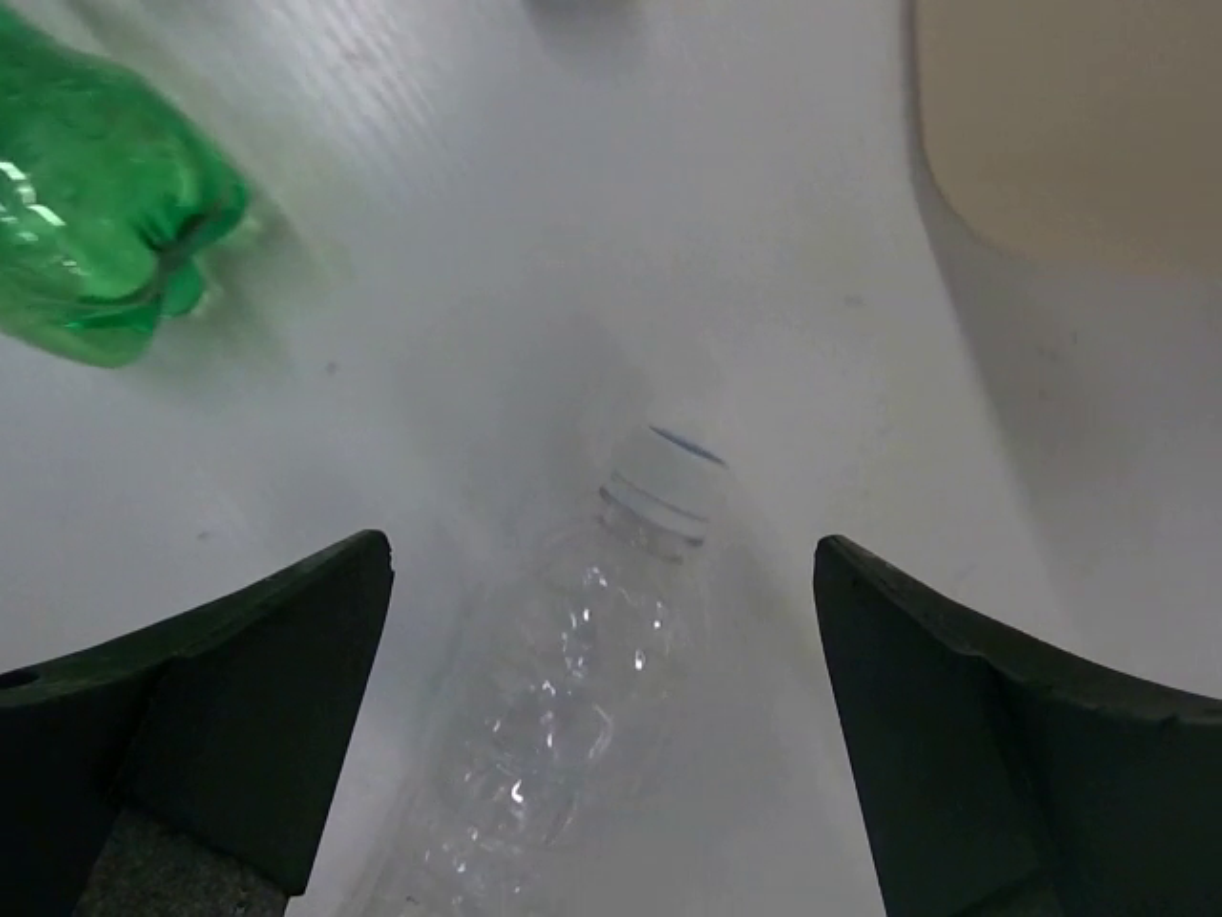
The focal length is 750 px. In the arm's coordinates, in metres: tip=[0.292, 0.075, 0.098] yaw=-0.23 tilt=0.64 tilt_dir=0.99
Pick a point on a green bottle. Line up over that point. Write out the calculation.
Green bottle: at (117, 191)
Going straight down, the gripper lands at: (541, 442)
Error right in the picture: about -0.088 m
Error up in the picture: about 0.068 m
Picture right, in the arm's axes = (cos(yaw), sin(yaw)) = (cos(-0.23), sin(-0.23)) = (0.974, -0.228)
Picture up, in the arm's axes = (-sin(yaw), cos(yaw)) = (0.228, 0.974)
Move = error right * picture right + error up * picture up = -0.088 * (0.974, -0.228) + 0.068 * (0.228, 0.974) = (-0.070, 0.086) m
New position = tip + move = (0.292, 0.075) + (-0.070, 0.086) = (0.222, 0.161) m
Distance to move = sqrt((-0.070)^2 + 0.086^2) = 0.111 m
Lined up before moving (within 0.02 m)? 0.111 >= 0.02, so no
